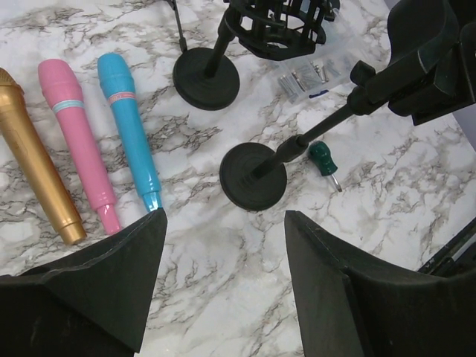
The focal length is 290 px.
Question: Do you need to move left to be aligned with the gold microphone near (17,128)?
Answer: Yes.

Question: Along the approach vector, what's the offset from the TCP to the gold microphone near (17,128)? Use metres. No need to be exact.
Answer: Estimated 0.18 metres.

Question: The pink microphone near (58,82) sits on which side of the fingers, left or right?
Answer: The pink microphone near (58,82)? left.

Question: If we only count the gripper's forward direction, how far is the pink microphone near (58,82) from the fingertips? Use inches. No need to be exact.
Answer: 10 inches from the fingertips.

